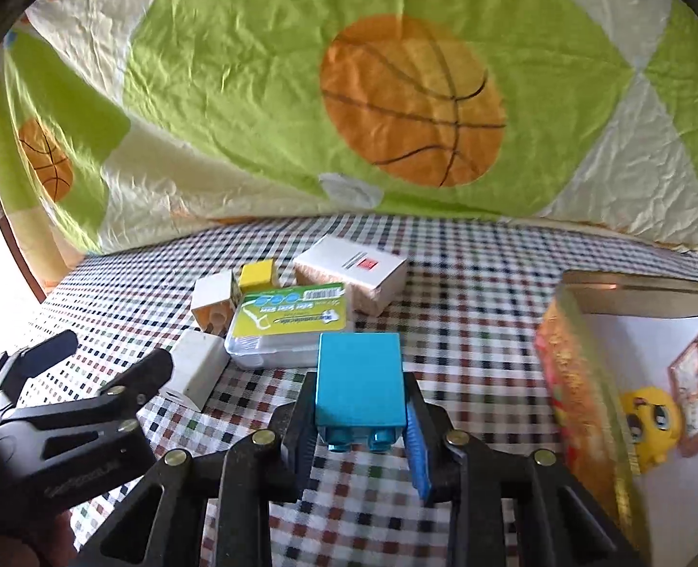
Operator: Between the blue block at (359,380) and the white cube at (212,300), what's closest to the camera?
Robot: the blue block
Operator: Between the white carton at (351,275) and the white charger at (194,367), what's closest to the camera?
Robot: the white charger
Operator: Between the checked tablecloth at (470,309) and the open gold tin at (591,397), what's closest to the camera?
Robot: the open gold tin
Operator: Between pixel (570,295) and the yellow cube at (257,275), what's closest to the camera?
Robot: pixel (570,295)
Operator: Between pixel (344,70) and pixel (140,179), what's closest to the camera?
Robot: pixel (344,70)
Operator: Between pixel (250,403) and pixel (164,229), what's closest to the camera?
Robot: pixel (250,403)
